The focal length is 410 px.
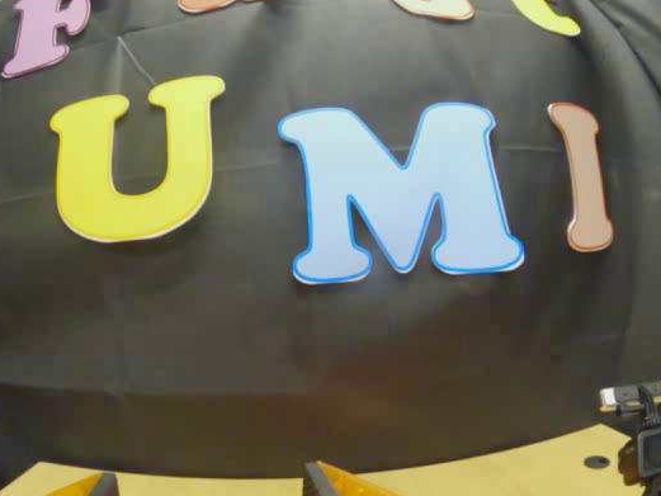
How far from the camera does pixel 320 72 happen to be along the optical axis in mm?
612

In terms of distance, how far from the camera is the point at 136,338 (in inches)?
20.71

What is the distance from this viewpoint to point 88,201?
0.54m

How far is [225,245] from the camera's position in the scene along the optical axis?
55.4cm

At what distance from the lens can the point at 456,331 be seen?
579mm

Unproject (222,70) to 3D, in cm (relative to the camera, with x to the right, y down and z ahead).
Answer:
(-15.6, -34.4, 60.9)

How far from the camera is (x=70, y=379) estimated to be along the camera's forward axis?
503 millimetres

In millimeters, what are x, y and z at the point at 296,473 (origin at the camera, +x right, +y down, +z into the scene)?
(-30, 398, 548)

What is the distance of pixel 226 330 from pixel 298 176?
27.0 cm

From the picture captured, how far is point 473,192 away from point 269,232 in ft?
1.04

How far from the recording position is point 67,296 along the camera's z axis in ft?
1.68

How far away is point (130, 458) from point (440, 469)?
50.1cm

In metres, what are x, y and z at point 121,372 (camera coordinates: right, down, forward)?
(-0.305, 0.211, 0.518)

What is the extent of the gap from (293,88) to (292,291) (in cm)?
36.0

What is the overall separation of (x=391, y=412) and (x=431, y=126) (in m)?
0.50

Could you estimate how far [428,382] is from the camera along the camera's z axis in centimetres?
57.9

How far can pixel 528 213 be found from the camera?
58.1 centimetres

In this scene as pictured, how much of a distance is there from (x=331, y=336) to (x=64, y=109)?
62.6 cm
